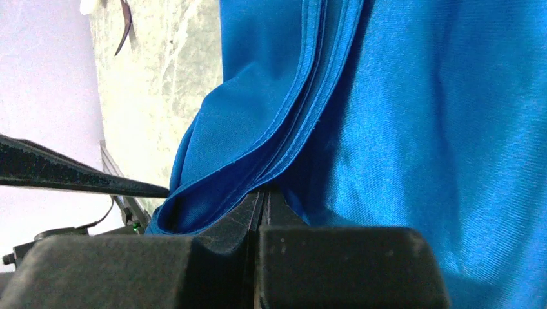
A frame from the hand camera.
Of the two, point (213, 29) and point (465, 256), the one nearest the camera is point (465, 256).
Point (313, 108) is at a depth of 123mm.
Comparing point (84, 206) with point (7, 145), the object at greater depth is point (84, 206).
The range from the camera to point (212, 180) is 137mm.
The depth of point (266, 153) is 132mm.
